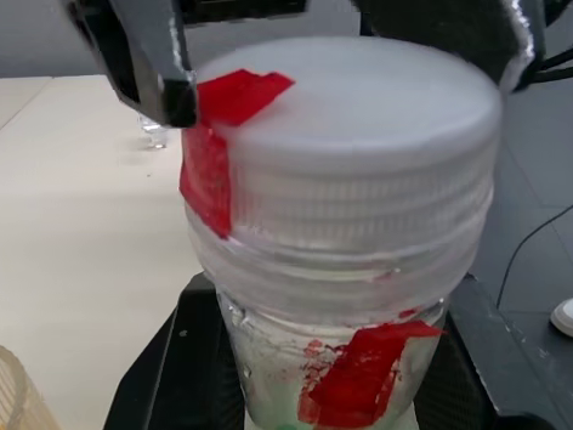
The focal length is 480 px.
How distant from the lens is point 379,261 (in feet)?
0.17

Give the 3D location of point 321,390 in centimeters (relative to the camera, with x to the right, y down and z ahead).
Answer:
(0.4, 2.3, 6.2)

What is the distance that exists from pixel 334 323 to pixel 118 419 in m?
0.03

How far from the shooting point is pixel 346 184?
0.161ft

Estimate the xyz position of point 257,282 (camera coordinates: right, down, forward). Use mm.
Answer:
(-3, 7, 53)

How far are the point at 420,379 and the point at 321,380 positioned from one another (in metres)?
0.01

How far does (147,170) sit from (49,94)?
0.788 ft

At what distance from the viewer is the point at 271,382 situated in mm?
62

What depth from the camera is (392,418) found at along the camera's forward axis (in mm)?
64

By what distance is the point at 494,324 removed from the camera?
6.4 cm

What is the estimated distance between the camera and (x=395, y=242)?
0.166 feet

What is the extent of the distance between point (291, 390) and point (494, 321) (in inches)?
1.12

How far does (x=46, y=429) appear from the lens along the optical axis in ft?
0.51

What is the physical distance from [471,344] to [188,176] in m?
0.04

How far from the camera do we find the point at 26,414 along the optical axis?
141 millimetres

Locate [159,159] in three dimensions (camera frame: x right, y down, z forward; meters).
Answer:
(-0.115, -0.050, 0.429)

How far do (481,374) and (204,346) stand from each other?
1.34 inches

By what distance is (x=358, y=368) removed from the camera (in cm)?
5.8
